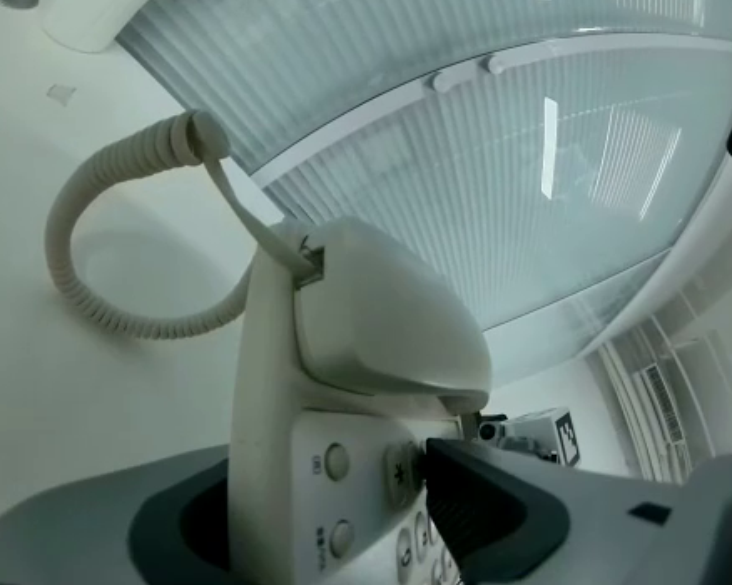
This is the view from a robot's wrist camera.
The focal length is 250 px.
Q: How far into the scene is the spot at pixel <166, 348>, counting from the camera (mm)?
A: Its depth is about 155mm.
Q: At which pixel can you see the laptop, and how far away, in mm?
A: The camera can't see the laptop from here.
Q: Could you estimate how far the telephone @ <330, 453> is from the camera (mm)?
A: It's 54mm away.
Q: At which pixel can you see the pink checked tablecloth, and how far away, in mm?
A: I can't tell, because I don't see any pink checked tablecloth.
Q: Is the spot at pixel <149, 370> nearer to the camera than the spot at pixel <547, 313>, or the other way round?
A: The nearer one is the spot at pixel <149, 370>.
